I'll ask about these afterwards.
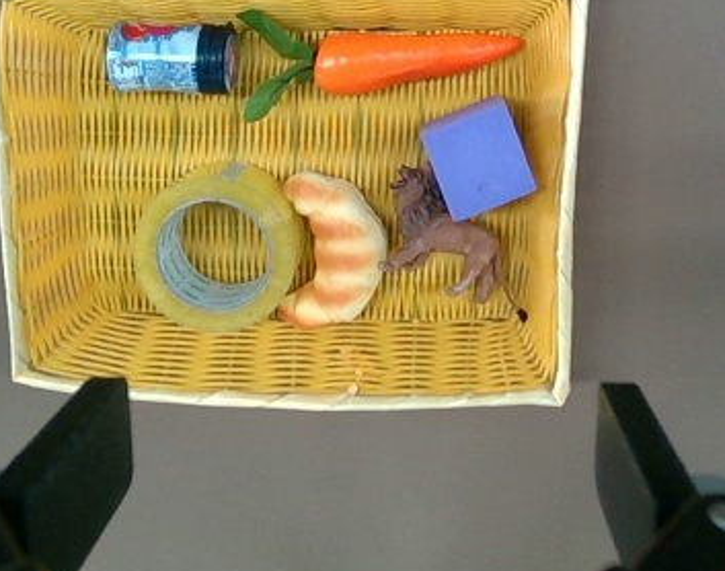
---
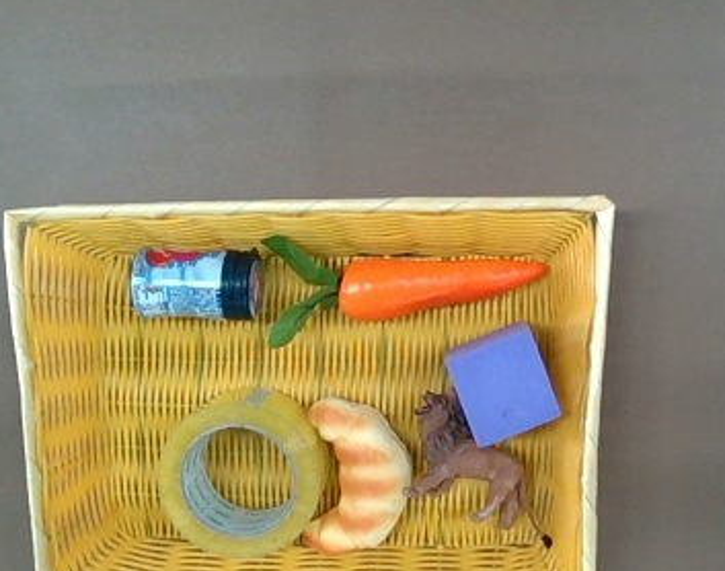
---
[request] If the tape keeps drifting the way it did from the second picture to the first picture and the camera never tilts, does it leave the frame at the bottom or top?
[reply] top
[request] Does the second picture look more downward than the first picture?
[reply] no
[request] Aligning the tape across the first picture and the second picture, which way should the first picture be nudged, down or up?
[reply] down
